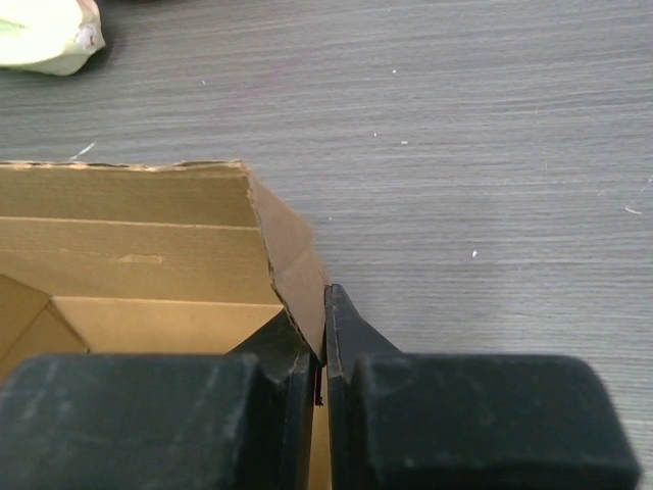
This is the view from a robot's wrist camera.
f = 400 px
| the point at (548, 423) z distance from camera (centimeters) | 3.1 |
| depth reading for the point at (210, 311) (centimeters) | 21.9 |
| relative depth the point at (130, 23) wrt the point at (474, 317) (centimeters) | 14.2 |
